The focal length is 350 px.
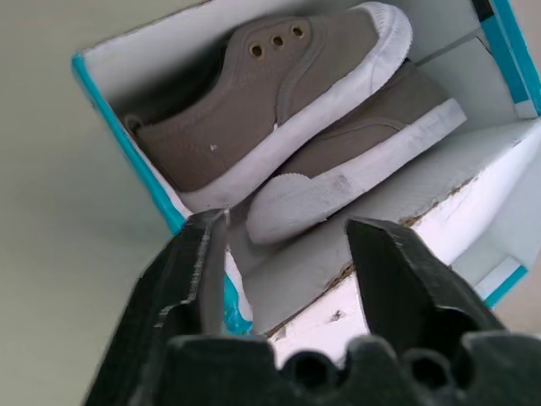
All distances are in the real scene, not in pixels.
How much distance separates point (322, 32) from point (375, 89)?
0.137 feet

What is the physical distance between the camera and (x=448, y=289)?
0.220 ft

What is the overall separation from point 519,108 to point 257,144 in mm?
169

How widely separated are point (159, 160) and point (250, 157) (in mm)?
42

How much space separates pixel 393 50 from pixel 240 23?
8.5 cm

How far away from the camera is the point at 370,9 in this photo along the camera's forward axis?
201mm

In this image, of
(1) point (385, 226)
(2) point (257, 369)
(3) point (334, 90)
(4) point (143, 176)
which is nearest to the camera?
(2) point (257, 369)

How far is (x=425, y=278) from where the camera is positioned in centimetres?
6.9

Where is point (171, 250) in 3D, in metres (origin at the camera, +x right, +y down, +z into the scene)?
(-0.021, 0.010, 0.075)

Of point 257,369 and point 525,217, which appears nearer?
point 257,369

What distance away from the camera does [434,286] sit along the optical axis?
0.067m

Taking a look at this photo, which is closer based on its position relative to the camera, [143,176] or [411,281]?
[411,281]

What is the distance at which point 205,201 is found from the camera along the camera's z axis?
0.549 ft

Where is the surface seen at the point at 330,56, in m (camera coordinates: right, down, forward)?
(0.032, -0.078, 0.187)

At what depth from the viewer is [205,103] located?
161mm

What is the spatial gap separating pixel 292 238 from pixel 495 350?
0.162 meters

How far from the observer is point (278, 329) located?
0.134m

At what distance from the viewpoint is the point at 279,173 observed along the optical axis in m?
0.193

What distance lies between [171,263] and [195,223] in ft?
0.061

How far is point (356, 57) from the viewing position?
0.191 metres

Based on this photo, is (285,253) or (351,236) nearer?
(351,236)

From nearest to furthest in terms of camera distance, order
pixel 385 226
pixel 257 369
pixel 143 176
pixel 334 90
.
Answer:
pixel 257 369
pixel 385 226
pixel 143 176
pixel 334 90

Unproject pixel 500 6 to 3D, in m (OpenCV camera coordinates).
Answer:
(0.131, -0.112, 0.204)
